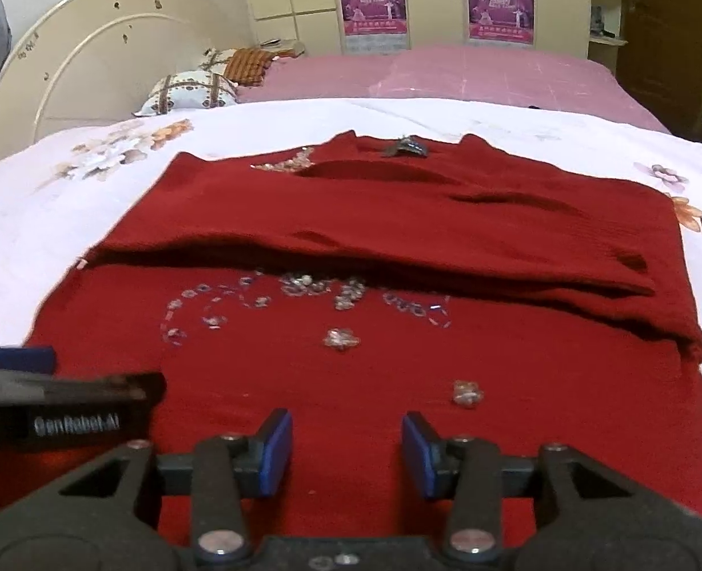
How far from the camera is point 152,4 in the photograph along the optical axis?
1.44 m

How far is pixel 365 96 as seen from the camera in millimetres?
1364

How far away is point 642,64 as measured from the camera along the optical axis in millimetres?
2163

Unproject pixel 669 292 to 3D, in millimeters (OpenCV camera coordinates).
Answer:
(189, 0, 199)

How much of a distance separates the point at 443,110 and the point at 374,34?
2232 millimetres

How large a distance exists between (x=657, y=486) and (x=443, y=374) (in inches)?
4.55

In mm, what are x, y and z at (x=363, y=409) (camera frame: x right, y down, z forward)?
(6, 55, 181)

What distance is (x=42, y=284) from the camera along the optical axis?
0.30 metres

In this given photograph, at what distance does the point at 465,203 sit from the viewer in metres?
0.28

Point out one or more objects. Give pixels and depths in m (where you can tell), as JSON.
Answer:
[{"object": "dark red knit sweater", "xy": [372, 389], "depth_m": 0.189}, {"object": "brown door", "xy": [669, 17]}, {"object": "pink sheet", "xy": [475, 74], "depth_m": 1.328}, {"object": "cream headboard", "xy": [92, 46], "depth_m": 1.202}]

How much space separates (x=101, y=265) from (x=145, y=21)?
1763 millimetres

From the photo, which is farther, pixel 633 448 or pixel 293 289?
pixel 293 289

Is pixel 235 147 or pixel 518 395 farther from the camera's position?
pixel 235 147

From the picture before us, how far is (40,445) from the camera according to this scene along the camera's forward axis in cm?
11.5

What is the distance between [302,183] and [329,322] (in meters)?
0.14

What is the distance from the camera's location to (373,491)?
152mm

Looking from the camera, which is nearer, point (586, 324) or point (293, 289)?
point (586, 324)

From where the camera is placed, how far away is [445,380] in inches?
7.43
